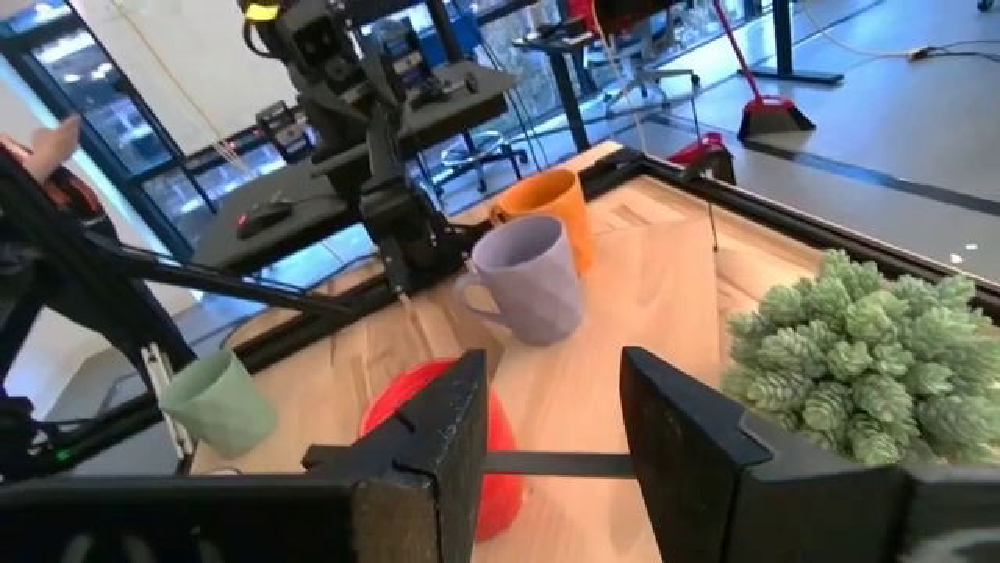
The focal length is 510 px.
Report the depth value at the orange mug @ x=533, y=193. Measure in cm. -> Around 56.6 cm.
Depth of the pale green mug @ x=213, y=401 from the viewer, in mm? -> It's roughly 535 mm from the lens.
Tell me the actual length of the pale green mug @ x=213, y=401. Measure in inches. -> Best guess, 4.7 in.
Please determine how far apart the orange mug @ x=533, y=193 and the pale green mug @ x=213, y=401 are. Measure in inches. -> My estimate is 16.2 in.
